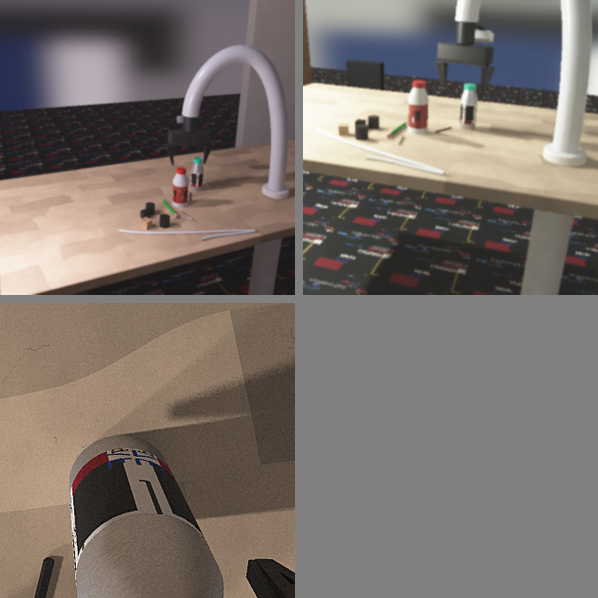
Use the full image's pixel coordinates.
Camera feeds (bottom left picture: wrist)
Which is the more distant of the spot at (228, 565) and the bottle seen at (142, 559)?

The spot at (228, 565) is deeper.

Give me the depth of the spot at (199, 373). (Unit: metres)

0.228 m or so.

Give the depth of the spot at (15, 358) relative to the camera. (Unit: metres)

Close to 0.214 m.

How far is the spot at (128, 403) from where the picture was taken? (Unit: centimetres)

I'd estimate 22.8 cm.

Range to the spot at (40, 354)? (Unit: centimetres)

Approximately 21.5 cm.

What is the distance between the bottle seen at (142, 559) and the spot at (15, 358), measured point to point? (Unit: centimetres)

approx 10.2 cm

